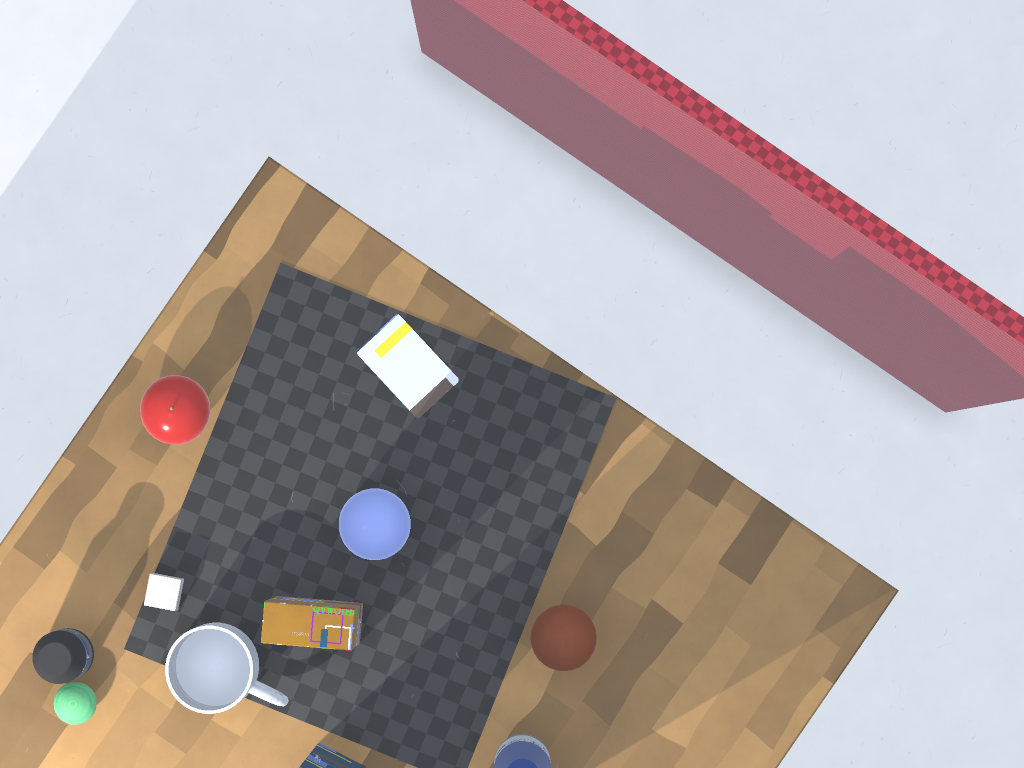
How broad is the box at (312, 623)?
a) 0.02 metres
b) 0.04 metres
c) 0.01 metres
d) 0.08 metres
b)
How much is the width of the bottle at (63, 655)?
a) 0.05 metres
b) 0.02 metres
a)
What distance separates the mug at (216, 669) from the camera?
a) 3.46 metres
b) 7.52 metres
a)
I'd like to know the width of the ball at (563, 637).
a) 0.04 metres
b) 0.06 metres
b)
